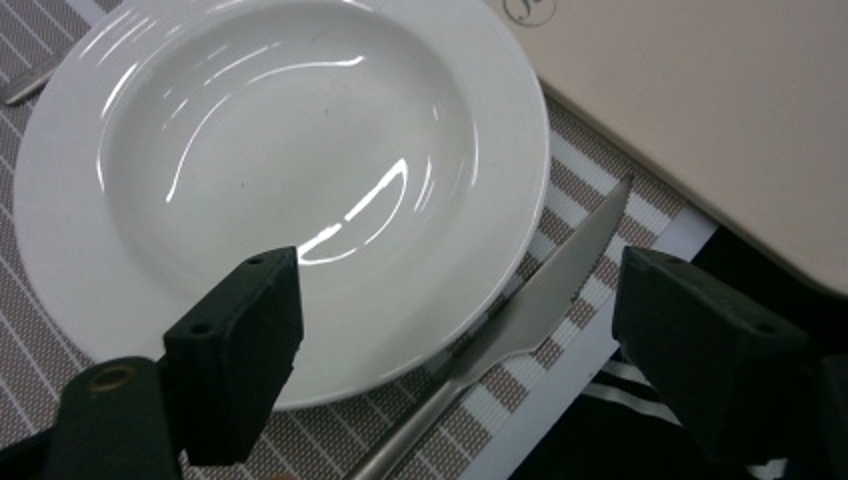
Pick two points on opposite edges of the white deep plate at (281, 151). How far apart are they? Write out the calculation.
Real span ≈ 20.1 cm
Opposite edges: (15, 205), (543, 205)
Span in pixels = 543 − 15 = 528 px
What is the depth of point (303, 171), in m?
0.201
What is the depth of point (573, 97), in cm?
21.2
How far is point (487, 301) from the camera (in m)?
0.154
